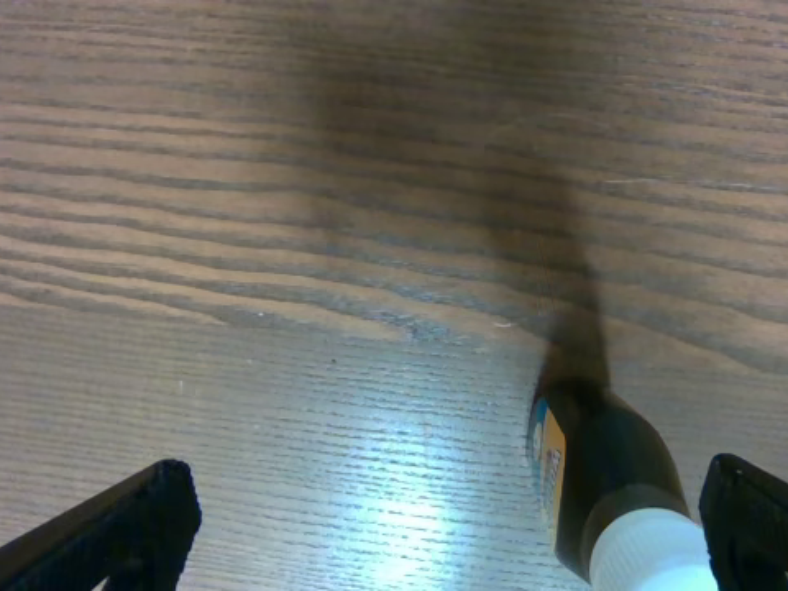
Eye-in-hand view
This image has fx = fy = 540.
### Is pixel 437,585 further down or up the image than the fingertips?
down

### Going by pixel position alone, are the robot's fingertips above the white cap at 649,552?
yes

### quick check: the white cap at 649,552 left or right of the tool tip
right

